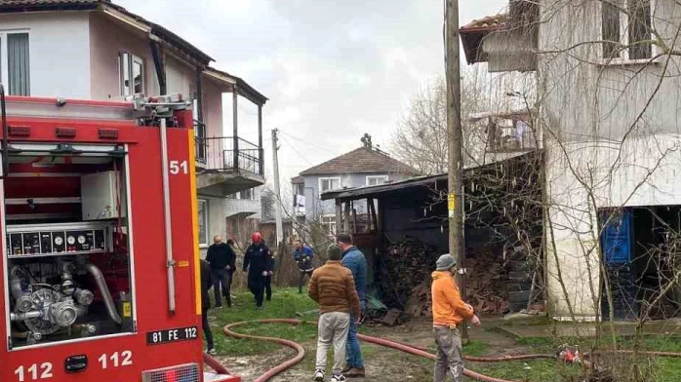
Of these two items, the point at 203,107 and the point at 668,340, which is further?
the point at 203,107

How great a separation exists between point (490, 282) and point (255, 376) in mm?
7464

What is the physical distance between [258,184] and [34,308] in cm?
2216

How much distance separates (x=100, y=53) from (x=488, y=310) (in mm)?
10178

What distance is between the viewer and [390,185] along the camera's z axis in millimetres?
17426

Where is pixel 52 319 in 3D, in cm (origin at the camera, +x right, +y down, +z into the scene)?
(-233, 104, 682)

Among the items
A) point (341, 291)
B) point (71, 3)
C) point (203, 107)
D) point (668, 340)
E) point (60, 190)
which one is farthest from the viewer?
point (203, 107)

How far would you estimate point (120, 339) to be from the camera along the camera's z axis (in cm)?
707

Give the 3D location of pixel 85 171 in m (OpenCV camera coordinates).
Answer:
(-2.33, -0.18, 7.74)

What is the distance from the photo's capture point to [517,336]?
13.4 meters

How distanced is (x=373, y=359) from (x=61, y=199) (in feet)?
18.4

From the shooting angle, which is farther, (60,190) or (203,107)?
(203,107)

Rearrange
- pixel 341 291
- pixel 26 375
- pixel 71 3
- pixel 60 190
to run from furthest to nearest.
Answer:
pixel 71 3, pixel 341 291, pixel 60 190, pixel 26 375

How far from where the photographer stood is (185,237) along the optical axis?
24.8 ft

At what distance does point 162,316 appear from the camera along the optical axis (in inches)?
289

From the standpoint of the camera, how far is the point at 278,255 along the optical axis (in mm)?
29390

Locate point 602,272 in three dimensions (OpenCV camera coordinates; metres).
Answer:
(2.59, 0.81, 8.26)

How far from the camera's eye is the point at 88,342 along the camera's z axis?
6.89 meters

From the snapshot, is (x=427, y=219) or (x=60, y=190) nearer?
(x=60, y=190)

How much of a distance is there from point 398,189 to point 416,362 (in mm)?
6449

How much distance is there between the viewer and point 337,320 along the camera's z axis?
1010 centimetres

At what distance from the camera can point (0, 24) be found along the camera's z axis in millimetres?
18302

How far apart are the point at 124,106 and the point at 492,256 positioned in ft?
37.7
